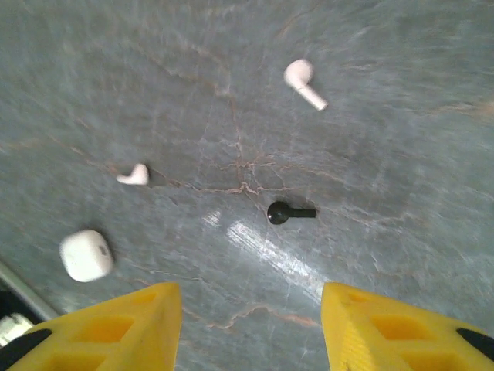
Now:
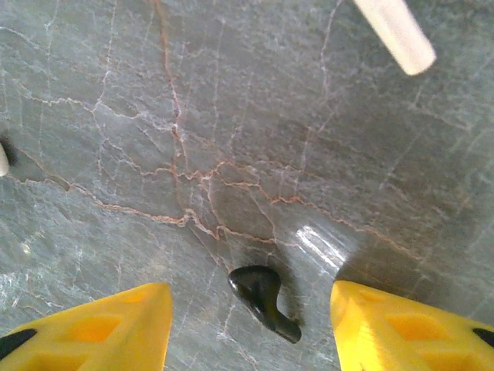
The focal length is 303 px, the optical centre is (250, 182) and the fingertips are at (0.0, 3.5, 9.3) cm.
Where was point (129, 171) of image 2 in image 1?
[214, 169]
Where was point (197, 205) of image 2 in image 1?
[248, 179]
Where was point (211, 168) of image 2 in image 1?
[253, 159]
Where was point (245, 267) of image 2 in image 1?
[272, 204]
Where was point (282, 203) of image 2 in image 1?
[285, 169]
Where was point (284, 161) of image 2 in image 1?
[284, 150]
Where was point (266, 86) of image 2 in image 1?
[274, 122]
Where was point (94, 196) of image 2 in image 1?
[194, 187]
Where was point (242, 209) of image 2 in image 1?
[268, 176]
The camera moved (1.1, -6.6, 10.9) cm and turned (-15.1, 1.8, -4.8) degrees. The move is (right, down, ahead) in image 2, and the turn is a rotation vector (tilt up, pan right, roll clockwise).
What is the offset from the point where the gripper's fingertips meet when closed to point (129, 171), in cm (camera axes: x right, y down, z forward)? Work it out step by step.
In image 1: (214, 169)
Lens distortion: small
With the camera's turn undone = (214, 169) rotated by (15.1, -1.8, 4.8) degrees = (207, 82)
Shift in y = 82 - 171 = -89 px
Pixels from centre = 82 - 182 = -100 px
Depth = (focal length * move down - pixels from centre * move ahead) / shift = (303 * (-6.6) - (-100) * 10.9) / (-89) = (-1999.8 - (-1090)) / (-89) = -909.8 / (-89) = 10.2 cm
Right of the camera = (x - centre x) * depth / focal length = (129 - 250) * 10.2 / 303 = -4.1 cm
Down from the camera = (y - centre y) * depth / focal length = (171 - 182) * 10.2 / 303 = -0.4 cm
From the fingertips = (right, down, depth) - fingertips = (-4.1, -0.4, 10.2) - (0.0, 3.5, 9.3) = (-4.1, -3.9, 0.9) cm
Would closing now pinch that exact spot? no
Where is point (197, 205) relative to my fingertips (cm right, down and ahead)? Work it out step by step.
In image 1: (248, 179)
Lens distortion: small
With the camera's turn undone = (248, 179) rotated by (15.1, -1.8, 4.8) degrees = (242, 96)
Shift in y = 96 - 205 = -109 px
Pixels from centre = 96 - 182 = -86 px
Depth = (focal length * move down - pixels from centre * move ahead) / shift = (303 * (-6.6) - (-86) * 10.9) / (-109) = (-1999.8 - (-937.4)) / (-109) = -1062.4 / (-109) = 9.7 cm
Right of the camera = (x - centre x) * depth / focal length = (197 - 250) * 9.7 / 303 = -1.7 cm
Down from the camera = (y - centre y) * depth / focal length = (205 - 182) * 9.7 / 303 = 0.7 cm
From the fingertips = (right, down, depth) - fingertips = (-1.7, 0.7, 9.7) - (0.0, 3.5, 9.3) = (-1.7, -2.8, 0.4) cm
Would closing now pinch that exact spot? no
